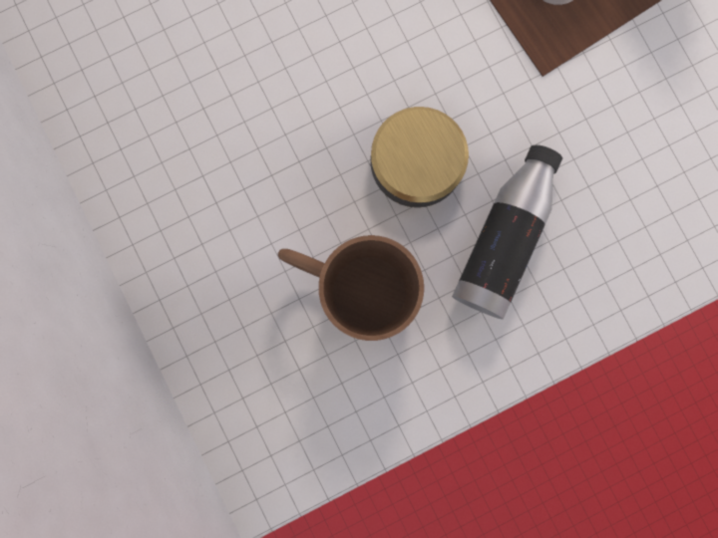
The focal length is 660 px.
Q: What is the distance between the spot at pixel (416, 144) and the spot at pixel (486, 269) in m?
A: 0.123
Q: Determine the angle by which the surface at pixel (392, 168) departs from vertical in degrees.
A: 90
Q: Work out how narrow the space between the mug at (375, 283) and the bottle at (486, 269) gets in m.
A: 0.034
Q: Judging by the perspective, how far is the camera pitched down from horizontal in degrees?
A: 85
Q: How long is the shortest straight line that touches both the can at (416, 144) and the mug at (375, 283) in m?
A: 0.047
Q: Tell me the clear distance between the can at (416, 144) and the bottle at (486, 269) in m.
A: 0.034
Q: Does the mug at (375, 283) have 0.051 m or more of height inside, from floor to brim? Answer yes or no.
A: Yes
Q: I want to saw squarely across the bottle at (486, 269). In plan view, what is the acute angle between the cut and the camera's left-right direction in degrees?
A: 24
